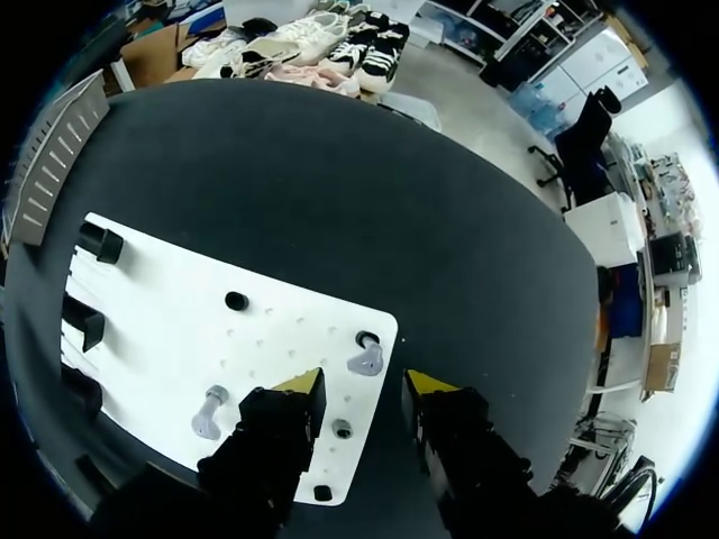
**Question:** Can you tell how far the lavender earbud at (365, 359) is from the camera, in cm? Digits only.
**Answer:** 11.0

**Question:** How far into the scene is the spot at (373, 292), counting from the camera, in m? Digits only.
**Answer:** 0.158

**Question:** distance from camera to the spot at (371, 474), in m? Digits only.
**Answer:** 0.138

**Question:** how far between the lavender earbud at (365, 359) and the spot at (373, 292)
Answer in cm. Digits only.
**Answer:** 5.7

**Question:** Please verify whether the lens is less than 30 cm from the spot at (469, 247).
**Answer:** Yes.

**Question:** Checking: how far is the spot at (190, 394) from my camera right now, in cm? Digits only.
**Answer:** 11.0

